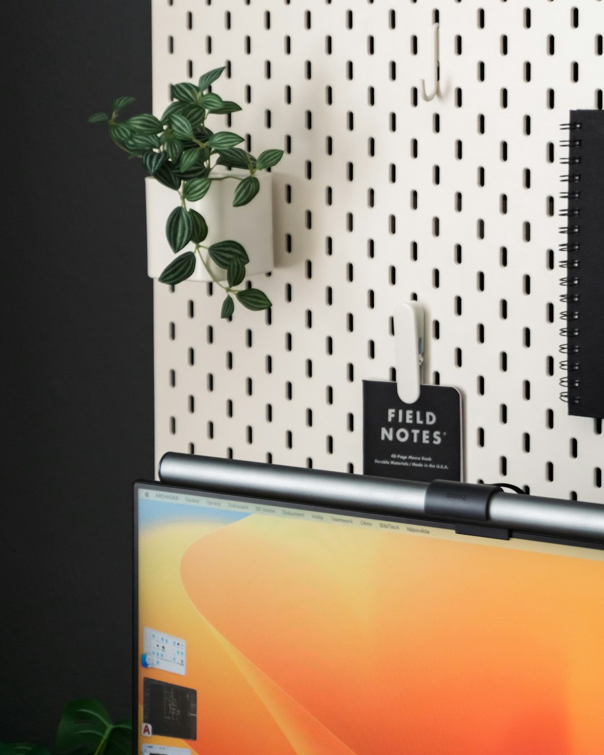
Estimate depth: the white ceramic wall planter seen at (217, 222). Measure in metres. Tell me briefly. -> Roughly 1.201 m from the viewpoint.
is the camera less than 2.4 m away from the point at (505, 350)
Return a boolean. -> true
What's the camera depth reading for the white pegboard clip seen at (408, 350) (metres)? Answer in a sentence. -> It's about 1.207 m away.
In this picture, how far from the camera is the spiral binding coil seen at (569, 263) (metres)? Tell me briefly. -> 1.131 m.
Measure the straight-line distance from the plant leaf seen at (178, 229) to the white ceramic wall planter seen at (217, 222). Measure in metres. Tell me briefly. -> roughly 0.043 m
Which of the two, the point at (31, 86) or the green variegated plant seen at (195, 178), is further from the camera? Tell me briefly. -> The point at (31, 86).
